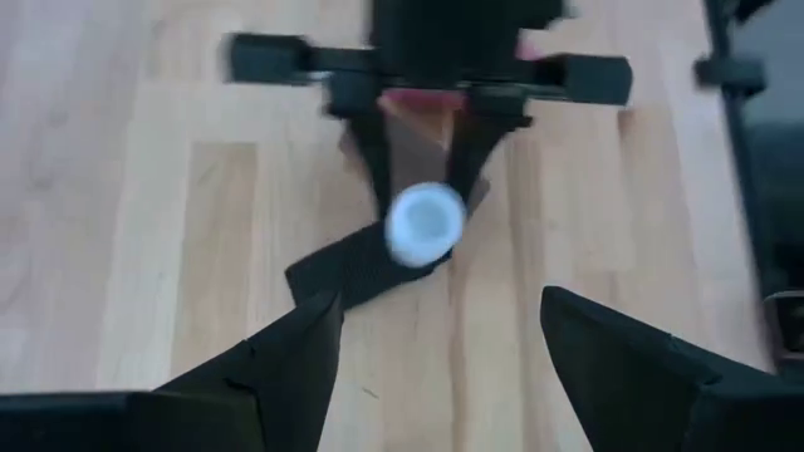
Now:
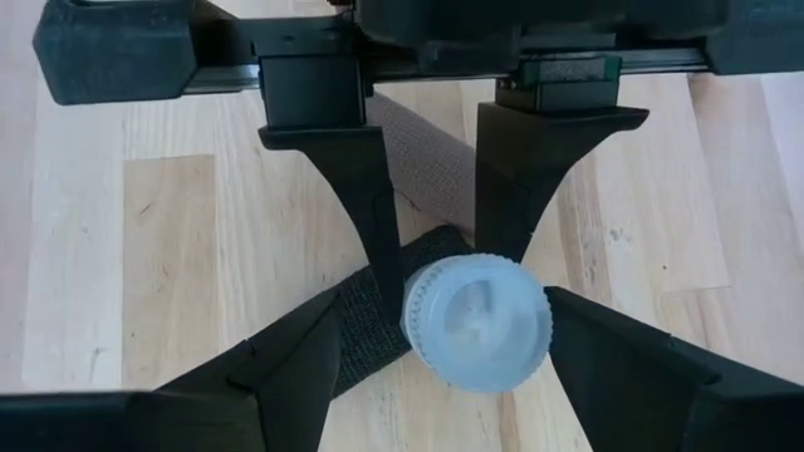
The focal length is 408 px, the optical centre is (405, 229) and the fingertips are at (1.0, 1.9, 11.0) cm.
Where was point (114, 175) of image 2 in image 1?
[186, 150]
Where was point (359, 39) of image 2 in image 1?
[379, 64]
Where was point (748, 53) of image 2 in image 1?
[583, 88]
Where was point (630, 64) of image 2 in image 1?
[531, 92]
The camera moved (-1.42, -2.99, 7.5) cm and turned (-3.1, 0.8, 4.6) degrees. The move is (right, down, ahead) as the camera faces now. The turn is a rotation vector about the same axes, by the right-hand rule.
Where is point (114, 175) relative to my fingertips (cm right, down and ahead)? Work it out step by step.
Match in image 1: (186, 150)
Lens distortion: small
Without the rotation = (186, 150) rotated by (3.1, -0.8, -4.6) degrees = (170, 145)
Shift in x = 170 - 114 = 56 px
Pixels from centre = 170 - 405 = -235 px
Depth = (focal length * move right - pixels from centre * move ahead) / shift = (408 * (-1.42) - (-235) * 7.5) / 56 = (-579.36 - (-1762.5)) / 56 = 1183.14 / 56 = 21.1 cm
Right of the camera ≈ -15.2 cm
Down from the camera ≈ -2.9 cm
From the fingertips = (right, down, depth) - fingertips = (-15.2, -2.9, 21.1) - (1.0, 1.9, 11.0) = (-16.2, -4.8, 10.1) cm
Between the fingers? no
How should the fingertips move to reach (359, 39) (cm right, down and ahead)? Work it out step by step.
Match in image 1: (379, 64)
Lens distortion: small
Without the rotation = (379, 64) rotated by (3.1, -0.8, -4.6) degrees = (358, 40)
Shift in x = 358 - 359 = -1 px, too small to triangulate
Depth ≈ 10.0 cm
Right of the camera = (x - centre x) * depth / focal length = (359 - 405) * 10.0 / 408 = -1.1 cm
Down from the camera = (y - centre y) * depth / focal length = (39 - 229) * 10.0 / 408 = -4.7 cm
From the fingertips = (right, down, depth) - fingertips = (-1.1, -4.7, 10.0) - (1.0, 1.9, 11.0) = (-2.1, -6.6, -1.0) cm
Between the fingers? no
